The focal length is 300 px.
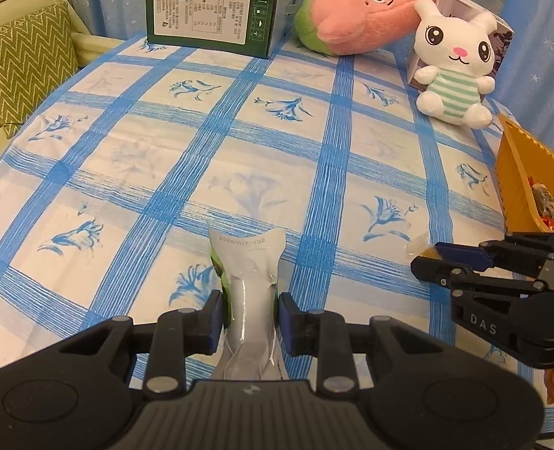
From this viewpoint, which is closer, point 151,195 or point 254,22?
point 151,195

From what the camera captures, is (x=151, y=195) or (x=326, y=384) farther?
(x=151, y=195)

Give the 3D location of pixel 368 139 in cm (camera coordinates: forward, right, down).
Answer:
(31.4, 10.2, -9.4)

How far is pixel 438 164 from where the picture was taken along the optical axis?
1.031 feet

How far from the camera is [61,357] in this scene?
5.8cm

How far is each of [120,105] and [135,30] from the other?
0.90m

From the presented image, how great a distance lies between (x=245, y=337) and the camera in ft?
0.43

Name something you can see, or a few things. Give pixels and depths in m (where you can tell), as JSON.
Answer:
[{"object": "pink plush", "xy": [356, 18], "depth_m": 0.359}, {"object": "white rabbit plush", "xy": [455, 71], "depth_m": 0.319}, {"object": "yellow basket", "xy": [517, 188]}, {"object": "zigzag cushion", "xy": [21, 79], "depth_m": 0.622}]

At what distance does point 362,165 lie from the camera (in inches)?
11.34

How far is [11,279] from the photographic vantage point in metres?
0.16

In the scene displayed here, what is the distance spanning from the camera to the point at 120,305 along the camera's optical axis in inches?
6.96

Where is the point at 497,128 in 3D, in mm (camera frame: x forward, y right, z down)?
(431, 415, -176)

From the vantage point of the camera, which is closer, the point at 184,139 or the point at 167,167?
the point at 167,167

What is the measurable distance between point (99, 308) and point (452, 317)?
22.9cm

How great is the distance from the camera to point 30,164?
8.92 inches

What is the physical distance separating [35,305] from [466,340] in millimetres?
334

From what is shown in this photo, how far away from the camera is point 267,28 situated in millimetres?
356

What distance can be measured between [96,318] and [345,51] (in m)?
0.48
